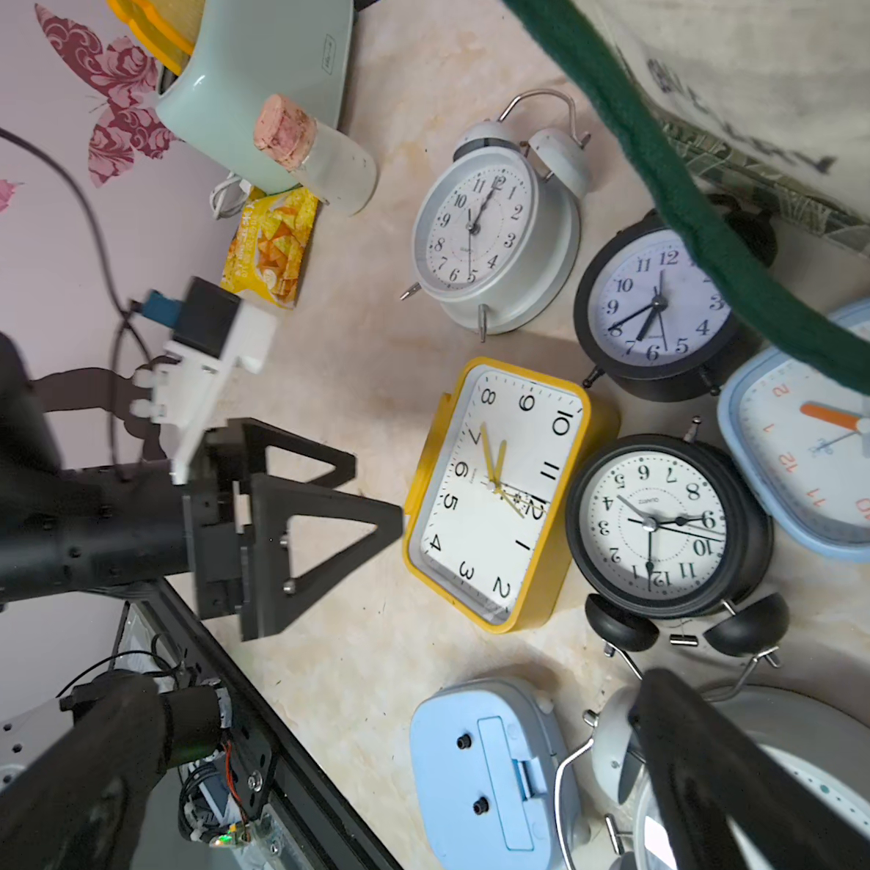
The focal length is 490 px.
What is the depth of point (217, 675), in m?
0.531
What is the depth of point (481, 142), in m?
0.357
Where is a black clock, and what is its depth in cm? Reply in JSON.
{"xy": [663, 334], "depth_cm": 26.2}
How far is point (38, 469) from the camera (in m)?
0.209
